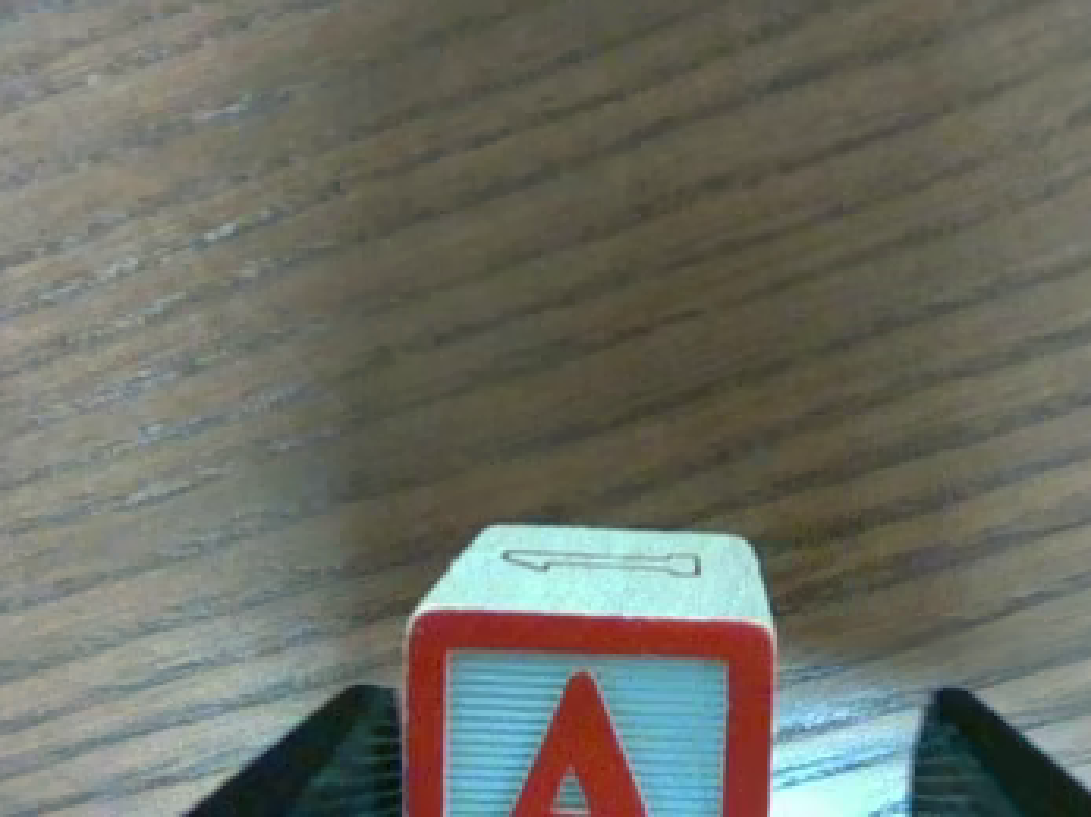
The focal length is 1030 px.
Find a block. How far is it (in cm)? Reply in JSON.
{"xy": [589, 642], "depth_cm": 8.6}
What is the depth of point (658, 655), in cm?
8.6
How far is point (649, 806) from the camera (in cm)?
8.6
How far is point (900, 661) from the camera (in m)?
0.113
